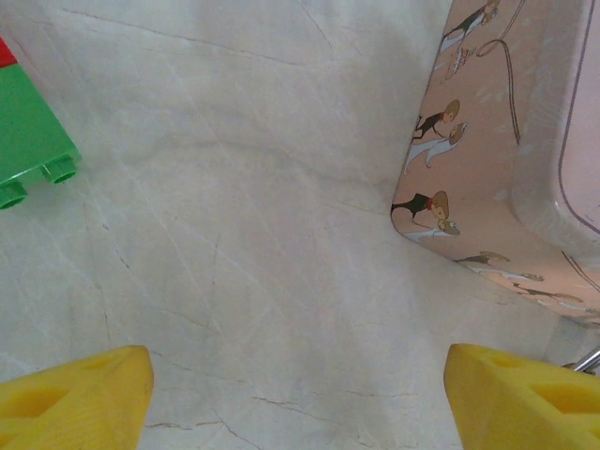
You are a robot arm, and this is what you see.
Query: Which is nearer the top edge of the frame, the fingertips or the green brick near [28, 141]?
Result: the green brick near [28, 141]
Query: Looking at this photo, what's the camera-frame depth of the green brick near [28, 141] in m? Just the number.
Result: 0.107
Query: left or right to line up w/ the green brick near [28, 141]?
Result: left
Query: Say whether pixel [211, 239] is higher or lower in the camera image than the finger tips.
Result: higher
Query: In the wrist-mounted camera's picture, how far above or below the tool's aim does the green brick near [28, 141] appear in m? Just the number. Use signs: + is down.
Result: -0.048
